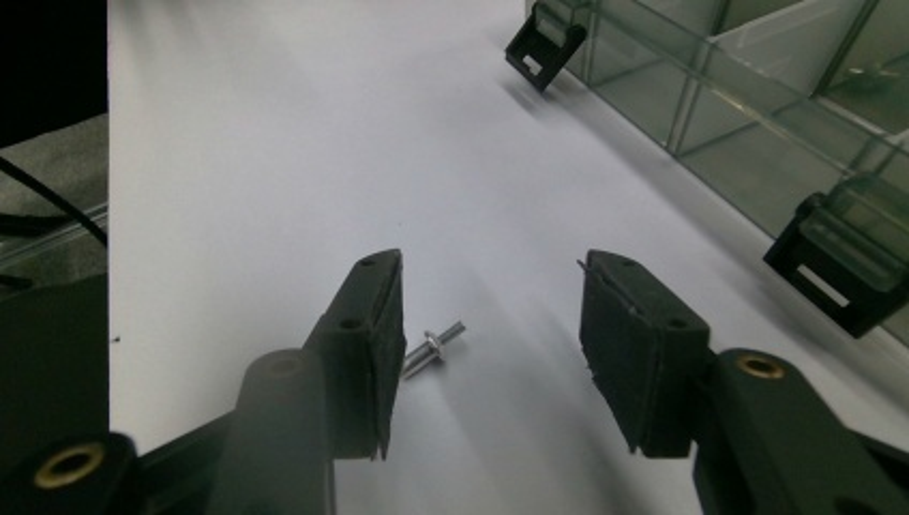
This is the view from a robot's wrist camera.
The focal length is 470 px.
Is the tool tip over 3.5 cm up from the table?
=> Nope.
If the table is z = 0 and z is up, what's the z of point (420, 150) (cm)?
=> 0.0
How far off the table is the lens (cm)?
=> 11.2
